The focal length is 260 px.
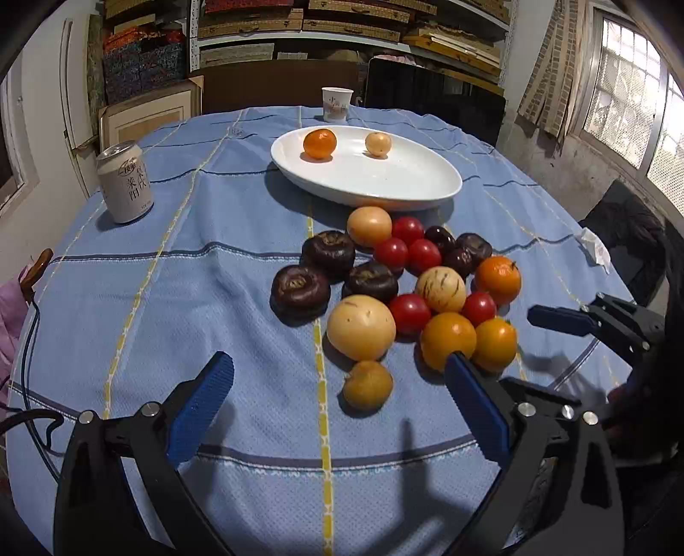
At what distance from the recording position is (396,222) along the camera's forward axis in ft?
0.788

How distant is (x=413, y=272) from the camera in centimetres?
22.4

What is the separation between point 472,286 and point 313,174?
0.749 ft

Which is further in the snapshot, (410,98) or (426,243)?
(410,98)

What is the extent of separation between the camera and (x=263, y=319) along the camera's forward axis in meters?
0.173

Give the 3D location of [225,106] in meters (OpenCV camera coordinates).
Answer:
(-0.578, -0.900, 1.039)

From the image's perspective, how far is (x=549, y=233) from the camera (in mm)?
318

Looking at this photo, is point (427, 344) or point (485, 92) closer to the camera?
point (427, 344)

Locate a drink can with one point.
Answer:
(125, 183)

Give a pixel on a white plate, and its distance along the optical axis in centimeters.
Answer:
[411,180], 33.9 centimeters

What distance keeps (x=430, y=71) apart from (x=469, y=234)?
1.410 m

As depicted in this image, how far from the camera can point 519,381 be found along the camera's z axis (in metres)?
0.116

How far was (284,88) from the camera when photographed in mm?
1067

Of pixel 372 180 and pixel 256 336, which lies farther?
pixel 372 180

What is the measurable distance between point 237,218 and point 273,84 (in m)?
1.251

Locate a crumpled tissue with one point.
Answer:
(594,250)

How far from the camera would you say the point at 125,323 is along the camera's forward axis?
15.6cm

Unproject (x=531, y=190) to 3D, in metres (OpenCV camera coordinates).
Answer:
(0.395, -0.187, 0.408)

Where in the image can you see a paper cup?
[337, 104]

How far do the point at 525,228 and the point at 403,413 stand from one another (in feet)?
1.095

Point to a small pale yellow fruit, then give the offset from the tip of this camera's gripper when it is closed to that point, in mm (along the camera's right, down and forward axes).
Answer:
(378, 143), offset (62, -243, 224)

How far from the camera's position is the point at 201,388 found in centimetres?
8.1

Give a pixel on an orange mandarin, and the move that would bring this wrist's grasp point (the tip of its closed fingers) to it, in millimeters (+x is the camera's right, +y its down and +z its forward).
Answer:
[319, 143], offset (-24, -222, 190)
